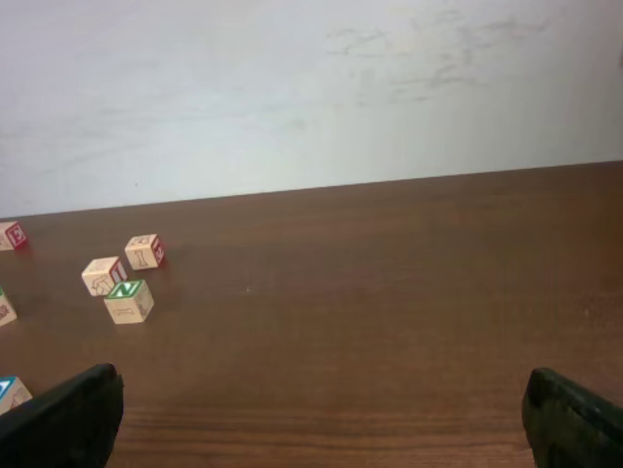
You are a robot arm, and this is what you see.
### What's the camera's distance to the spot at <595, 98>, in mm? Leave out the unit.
539

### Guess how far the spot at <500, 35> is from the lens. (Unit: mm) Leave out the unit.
514

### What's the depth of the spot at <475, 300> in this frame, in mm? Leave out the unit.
367

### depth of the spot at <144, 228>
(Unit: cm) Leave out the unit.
59.6

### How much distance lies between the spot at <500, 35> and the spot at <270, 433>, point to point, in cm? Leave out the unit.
51.6

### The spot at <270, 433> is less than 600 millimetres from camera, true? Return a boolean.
true

